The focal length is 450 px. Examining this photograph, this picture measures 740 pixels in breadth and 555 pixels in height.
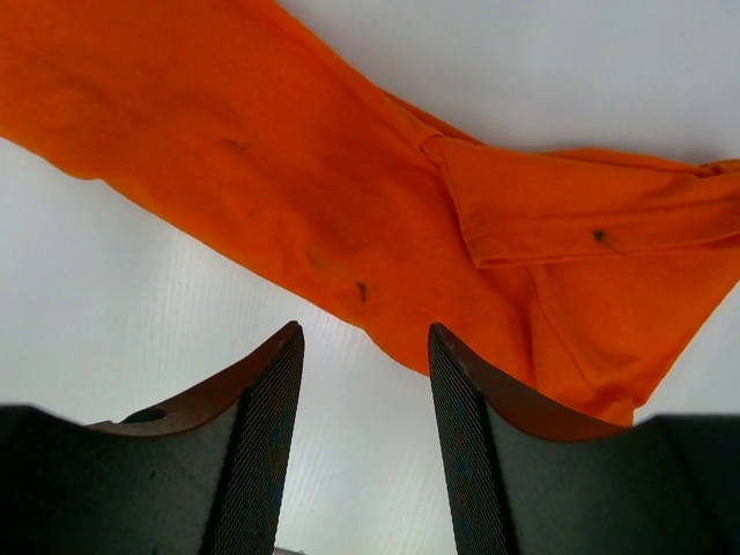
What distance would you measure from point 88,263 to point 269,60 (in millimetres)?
164

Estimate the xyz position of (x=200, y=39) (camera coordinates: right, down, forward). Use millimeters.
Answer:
(-87, -121, 229)

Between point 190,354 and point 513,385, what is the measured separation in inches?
9.73

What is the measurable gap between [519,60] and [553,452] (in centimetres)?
23.4

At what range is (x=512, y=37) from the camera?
23.0cm

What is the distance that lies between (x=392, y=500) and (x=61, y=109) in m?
0.32

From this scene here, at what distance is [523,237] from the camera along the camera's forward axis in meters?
0.23

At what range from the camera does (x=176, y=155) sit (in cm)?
24.5

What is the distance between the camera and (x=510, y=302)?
242 mm

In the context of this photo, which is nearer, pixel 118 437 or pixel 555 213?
pixel 118 437

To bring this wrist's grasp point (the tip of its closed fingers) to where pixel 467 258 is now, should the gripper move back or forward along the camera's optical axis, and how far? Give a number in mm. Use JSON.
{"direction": "forward", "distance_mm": 93}

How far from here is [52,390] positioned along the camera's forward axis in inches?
11.94

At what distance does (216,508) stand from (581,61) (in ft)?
0.84

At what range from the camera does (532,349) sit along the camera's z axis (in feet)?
0.78

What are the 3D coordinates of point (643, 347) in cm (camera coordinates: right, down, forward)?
(15.1, 3.9, 25.0)

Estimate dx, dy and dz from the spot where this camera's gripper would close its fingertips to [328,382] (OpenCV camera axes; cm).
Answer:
(-2.5, 5.0, 14.4)

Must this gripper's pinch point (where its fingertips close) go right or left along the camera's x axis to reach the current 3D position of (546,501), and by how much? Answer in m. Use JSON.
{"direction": "right", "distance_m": 0.024}

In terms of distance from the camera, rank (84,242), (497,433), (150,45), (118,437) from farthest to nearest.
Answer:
(84,242)
(150,45)
(497,433)
(118,437)

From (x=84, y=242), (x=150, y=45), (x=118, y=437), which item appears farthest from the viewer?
(x=84, y=242)

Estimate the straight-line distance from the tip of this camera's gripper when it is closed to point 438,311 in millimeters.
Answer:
111

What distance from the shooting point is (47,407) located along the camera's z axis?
0.31 m

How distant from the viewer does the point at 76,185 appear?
0.26 meters

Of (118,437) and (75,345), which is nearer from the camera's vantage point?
(118,437)

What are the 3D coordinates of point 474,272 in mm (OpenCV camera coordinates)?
(55, -3, 243)

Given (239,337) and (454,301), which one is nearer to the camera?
(454,301)

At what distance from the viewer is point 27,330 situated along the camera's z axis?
0.951 feet

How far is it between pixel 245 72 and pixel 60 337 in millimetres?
207
